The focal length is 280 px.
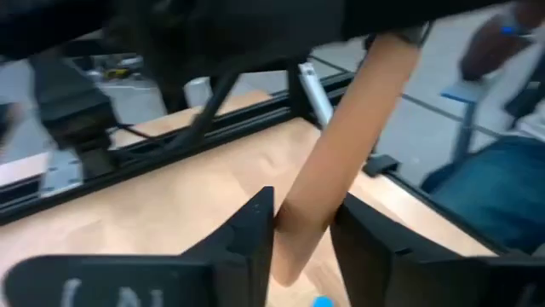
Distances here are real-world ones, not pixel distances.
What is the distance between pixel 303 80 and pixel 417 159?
4.622 feet

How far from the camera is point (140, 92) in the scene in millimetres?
2856

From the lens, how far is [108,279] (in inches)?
1.39

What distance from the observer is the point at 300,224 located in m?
0.10

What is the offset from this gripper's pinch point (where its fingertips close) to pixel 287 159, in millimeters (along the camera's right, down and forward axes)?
(10, -15, 341)

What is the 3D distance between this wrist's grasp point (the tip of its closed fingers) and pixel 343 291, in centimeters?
21.1

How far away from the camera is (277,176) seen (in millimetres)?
420

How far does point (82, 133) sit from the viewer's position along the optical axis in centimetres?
36.9

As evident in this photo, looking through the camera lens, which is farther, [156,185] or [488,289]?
[156,185]

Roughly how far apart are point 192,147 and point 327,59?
2.78 meters

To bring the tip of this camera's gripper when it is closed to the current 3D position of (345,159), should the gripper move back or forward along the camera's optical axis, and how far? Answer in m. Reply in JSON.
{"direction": "back", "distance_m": 0.019}

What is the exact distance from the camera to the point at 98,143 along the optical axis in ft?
1.29

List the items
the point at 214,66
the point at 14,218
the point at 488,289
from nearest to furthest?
the point at 488,289 → the point at 214,66 → the point at 14,218

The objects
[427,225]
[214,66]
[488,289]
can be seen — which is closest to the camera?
[488,289]

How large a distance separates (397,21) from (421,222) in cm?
33.1

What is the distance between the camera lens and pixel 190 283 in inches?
1.40

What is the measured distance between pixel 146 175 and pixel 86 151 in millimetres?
88

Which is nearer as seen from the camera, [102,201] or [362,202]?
[362,202]

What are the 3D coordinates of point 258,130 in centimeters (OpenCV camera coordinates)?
(-3.1, -5.0, 51.9)

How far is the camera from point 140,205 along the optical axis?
1.270 feet

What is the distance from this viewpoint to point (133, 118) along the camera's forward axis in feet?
7.91

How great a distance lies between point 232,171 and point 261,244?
36.6cm

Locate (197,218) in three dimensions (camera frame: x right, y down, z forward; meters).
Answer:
(-0.102, 0.082, 0.363)

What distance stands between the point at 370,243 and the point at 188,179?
0.39 m

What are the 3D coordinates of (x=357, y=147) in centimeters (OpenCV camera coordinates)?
(2.7, -0.3, 8.9)

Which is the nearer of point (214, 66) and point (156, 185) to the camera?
point (214, 66)

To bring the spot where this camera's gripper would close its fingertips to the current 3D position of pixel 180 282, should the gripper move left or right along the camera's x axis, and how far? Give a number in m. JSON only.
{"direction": "left", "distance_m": 0.022}
